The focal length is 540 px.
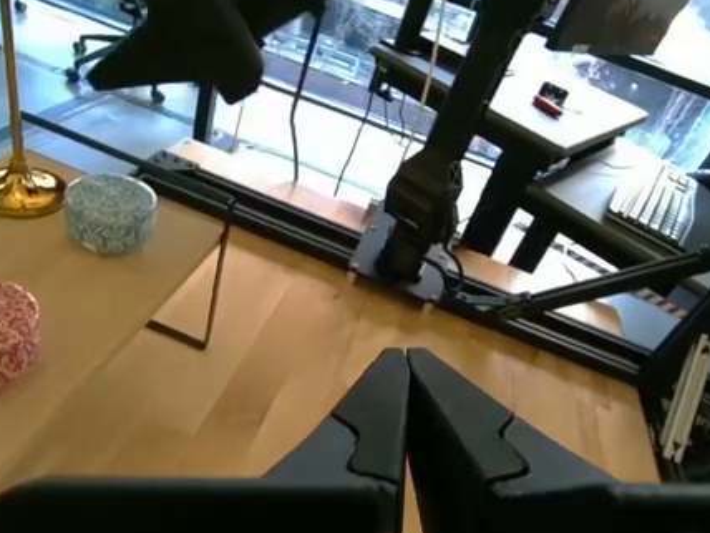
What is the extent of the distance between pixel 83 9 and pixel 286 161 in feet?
5.58

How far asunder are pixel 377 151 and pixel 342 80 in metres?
0.56

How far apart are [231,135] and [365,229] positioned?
2050mm

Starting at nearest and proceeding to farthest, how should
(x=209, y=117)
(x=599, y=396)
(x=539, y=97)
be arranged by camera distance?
(x=599, y=396), (x=539, y=97), (x=209, y=117)

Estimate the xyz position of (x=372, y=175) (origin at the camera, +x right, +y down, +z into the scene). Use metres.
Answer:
(0.088, -0.468, 2.776)

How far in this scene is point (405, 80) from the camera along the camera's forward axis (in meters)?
1.07

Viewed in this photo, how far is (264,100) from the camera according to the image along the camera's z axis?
3097 millimetres

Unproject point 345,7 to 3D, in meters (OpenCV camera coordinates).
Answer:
(-0.054, -1.460, 3.049)

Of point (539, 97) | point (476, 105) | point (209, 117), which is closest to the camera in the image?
point (476, 105)

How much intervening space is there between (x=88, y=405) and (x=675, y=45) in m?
3.54

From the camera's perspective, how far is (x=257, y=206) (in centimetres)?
75.3

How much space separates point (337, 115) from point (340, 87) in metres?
0.17

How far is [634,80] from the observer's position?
3.20 meters

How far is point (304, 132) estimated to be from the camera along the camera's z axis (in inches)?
116.34

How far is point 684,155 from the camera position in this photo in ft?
10.63

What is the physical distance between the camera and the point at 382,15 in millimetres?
2992

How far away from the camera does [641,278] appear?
0.62 meters

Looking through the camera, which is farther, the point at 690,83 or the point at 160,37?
the point at 690,83

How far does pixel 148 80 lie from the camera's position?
1.046 ft

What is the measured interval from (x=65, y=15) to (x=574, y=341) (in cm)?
364.4

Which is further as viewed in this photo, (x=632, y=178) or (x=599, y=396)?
(x=632, y=178)

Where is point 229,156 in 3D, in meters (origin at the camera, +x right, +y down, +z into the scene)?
(-0.198, -0.173, 0.850)

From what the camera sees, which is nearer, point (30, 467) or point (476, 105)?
point (30, 467)
